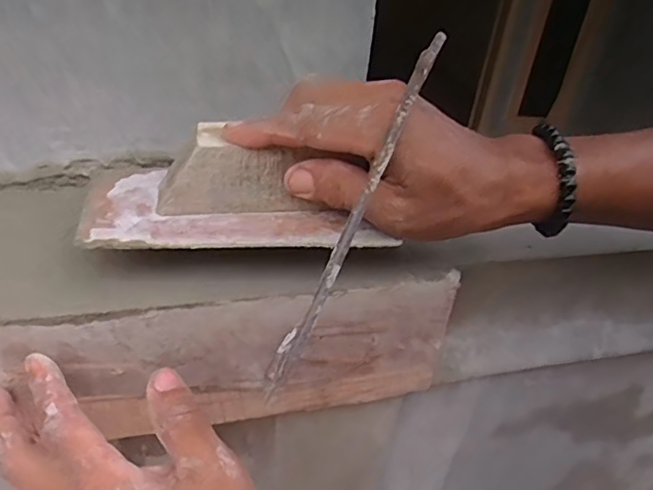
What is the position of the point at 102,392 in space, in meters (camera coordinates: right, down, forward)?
(-0.124, 0.081, 0.309)

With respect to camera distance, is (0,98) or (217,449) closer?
(217,449)

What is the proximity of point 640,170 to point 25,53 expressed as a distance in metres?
0.326

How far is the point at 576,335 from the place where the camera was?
0.409 metres

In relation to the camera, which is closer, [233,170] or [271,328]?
[233,170]

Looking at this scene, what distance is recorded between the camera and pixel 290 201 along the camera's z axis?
299mm

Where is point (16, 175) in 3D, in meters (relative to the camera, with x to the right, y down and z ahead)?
(-0.185, -0.042, 0.331)

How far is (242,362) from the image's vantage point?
0.327 metres

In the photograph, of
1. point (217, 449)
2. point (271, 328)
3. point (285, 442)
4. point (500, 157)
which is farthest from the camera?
point (285, 442)

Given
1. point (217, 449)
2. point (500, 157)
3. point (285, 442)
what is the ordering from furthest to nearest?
point (285, 442)
point (500, 157)
point (217, 449)

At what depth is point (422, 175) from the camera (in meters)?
0.263

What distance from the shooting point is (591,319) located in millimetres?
408

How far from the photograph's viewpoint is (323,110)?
0.261 m

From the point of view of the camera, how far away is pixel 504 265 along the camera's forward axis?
353mm

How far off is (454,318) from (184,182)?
7.69 inches

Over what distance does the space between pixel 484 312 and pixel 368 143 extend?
6.79 inches

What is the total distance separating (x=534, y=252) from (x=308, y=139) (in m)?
0.185

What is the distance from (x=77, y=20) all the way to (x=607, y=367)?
45.7cm

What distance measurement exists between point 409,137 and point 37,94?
0.209 metres

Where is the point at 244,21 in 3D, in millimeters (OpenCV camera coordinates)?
(-45, -123, 308)

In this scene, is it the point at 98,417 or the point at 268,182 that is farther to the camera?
the point at 98,417

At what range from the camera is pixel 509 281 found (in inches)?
14.28

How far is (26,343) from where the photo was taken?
278 millimetres
